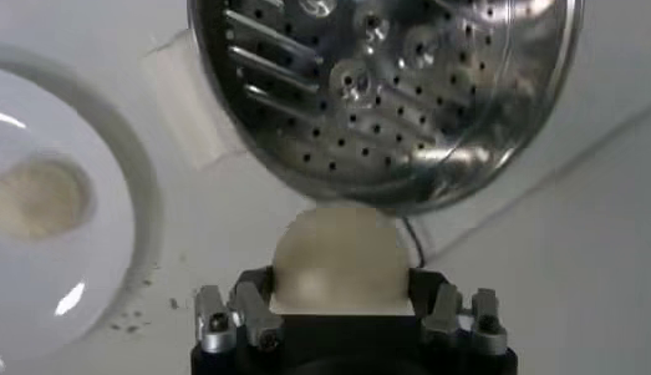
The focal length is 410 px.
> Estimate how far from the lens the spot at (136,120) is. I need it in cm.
Roughly 43.6 cm from the viewpoint.
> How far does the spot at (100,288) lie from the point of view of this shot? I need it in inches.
Roughly 18.1 in from the viewpoint.
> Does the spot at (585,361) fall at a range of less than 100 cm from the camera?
yes
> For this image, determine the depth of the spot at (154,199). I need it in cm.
It's roughly 46.2 cm from the lens.
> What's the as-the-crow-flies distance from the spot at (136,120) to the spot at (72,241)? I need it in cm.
Close to 15.0 cm.
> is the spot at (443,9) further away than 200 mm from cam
yes
